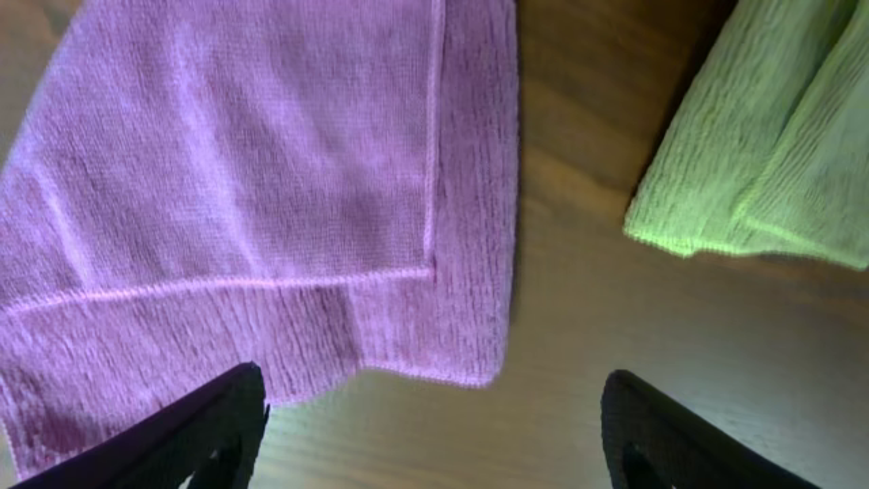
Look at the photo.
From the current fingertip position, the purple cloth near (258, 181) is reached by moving 7 centimetres to the left, 2 centimetres up and 10 centimetres forward.
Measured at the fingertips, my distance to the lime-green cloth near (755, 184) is 16 centimetres.
